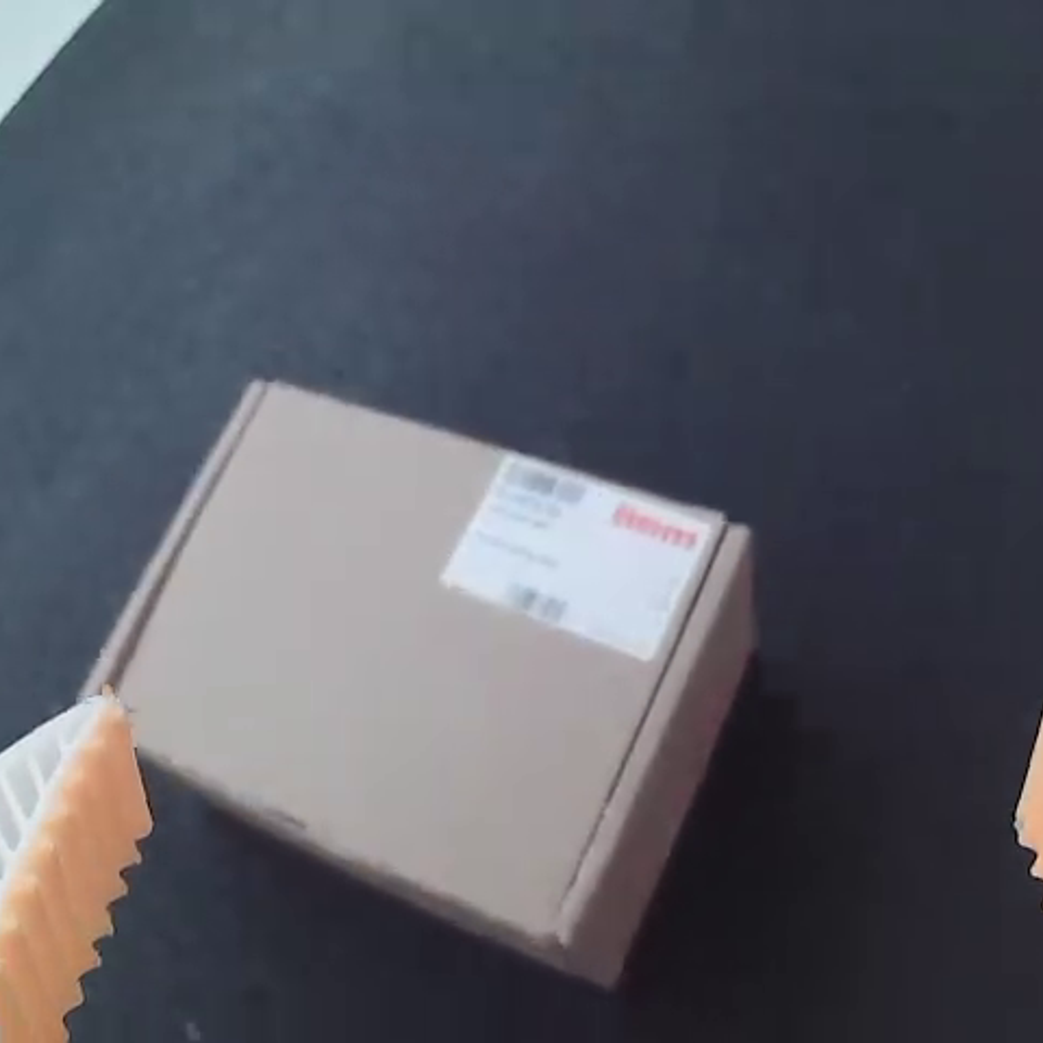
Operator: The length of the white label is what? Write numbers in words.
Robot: sixty-six millimetres
